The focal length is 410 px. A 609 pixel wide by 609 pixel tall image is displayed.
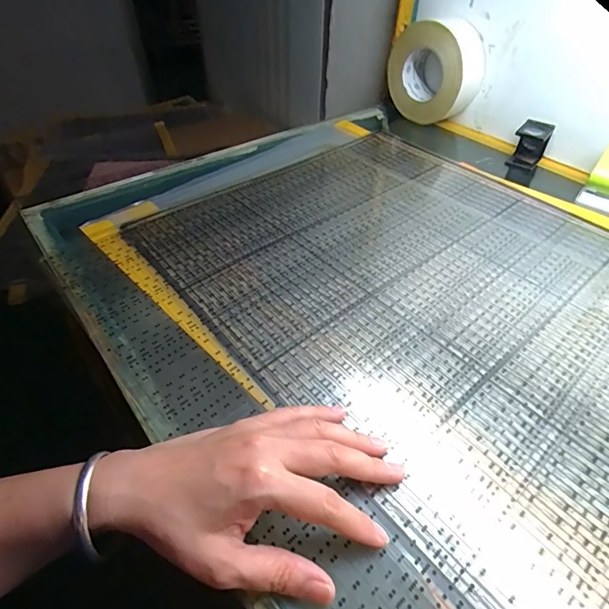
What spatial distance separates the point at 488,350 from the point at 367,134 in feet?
1.45

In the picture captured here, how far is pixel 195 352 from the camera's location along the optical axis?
33.4 centimetres

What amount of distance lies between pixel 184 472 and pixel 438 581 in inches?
5.95

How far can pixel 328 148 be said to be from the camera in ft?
2.02

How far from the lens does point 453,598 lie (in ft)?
0.71

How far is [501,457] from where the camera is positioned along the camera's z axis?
271mm

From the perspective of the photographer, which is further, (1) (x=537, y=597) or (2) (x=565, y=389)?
(2) (x=565, y=389)

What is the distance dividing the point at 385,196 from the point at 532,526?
1.272 ft

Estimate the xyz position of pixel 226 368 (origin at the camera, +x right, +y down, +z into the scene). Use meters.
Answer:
(-0.062, 0.051, 0.322)

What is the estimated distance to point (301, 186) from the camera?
1.747 ft

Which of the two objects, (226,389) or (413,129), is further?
(413,129)

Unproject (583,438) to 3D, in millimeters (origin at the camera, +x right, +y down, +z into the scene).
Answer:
(194, 93, 283)

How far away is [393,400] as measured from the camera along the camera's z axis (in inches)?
11.79

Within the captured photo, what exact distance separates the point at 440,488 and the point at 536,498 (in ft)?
0.19

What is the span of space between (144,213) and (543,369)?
0.44 metres

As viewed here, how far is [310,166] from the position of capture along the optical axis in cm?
57.1

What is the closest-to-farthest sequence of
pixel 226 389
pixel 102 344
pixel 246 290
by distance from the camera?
pixel 226 389, pixel 102 344, pixel 246 290

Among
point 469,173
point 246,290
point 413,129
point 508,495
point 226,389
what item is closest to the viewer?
point 508,495

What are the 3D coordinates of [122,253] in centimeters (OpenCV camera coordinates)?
(-19.2, -5.3, 42.7)

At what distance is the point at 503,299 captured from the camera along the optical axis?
0.38m

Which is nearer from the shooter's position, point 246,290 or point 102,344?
point 102,344

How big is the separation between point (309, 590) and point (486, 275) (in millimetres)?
320

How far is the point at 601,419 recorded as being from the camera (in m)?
0.29
